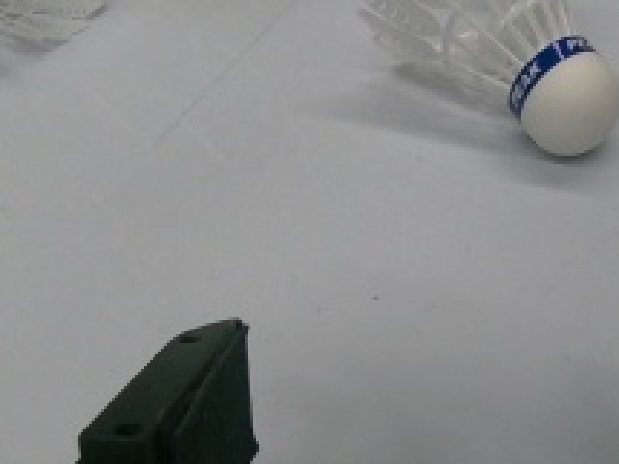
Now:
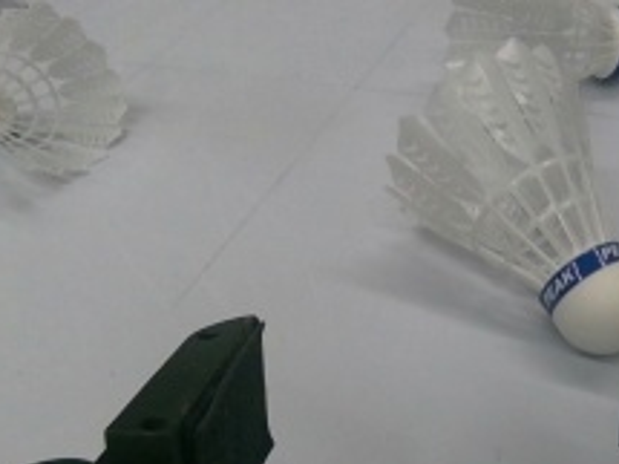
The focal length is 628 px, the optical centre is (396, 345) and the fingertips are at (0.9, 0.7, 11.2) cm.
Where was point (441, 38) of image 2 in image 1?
out of view
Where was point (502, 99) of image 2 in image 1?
out of view
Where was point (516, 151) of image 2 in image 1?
out of view
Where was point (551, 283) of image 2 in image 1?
[518, 82]
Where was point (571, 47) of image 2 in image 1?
out of view
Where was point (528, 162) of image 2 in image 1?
out of view
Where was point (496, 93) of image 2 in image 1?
out of view
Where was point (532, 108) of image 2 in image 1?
out of view
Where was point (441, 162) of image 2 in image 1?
out of view
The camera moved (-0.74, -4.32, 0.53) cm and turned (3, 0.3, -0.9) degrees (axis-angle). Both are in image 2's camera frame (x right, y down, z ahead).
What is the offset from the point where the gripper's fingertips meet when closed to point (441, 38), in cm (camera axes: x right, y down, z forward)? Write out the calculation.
Match in image 1: out of view, so can't triangulate
Estimated depth ≈ 29.4 cm
Right of the camera = (x - centre x) * depth / focal length = (441 - 396) * 29.4 / 628 = 2.1 cm
Down from the camera = (y - centre y) * depth / focal length = (38 - 345) * 29.4 / 628 = -14.4 cm
From the fingertips = (right, down, depth) - fingertips = (2.1, -14.4, 29.4) - (0.9, 0.7, 11.2) = (1.2, -15.1, 18.2) cm
Is that point where the fingertips would close? no
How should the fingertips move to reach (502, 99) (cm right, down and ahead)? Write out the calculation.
Match in image 1: out of view, so can't triangulate
Estimated depth ≈ 16.1 cm
Right of the camera = (x - centre x) * depth / focal length = (502 - 396) * 16.1 / 628 = 2.7 cm
Down from the camera = (y - centre y) * depth / focal length = (99 - 345) * 16.1 / 628 = -6.3 cm
From the fingertips = (right, down, depth) - fingertips = (2.7, -6.3, 16.1) - (0.9, 0.7, 11.2) = (1.8, -7.0, 4.9) cm
Is that point where the fingertips would close? no
